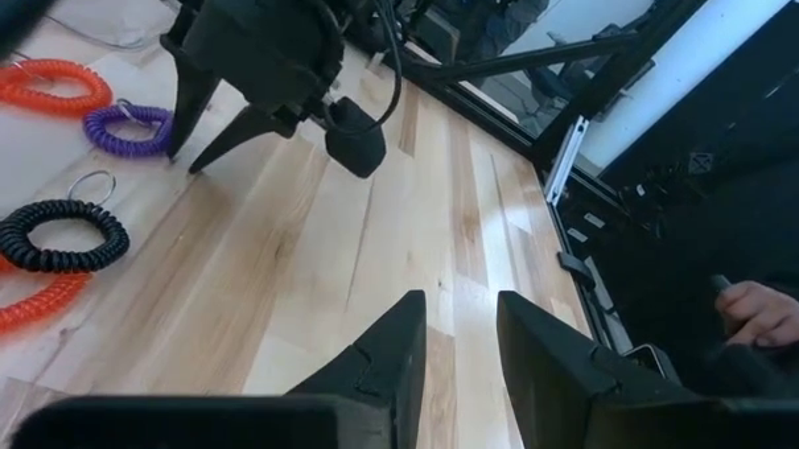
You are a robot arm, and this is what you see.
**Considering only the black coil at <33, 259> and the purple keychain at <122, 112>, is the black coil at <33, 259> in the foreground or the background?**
the foreground

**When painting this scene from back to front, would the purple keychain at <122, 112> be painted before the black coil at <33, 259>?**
yes

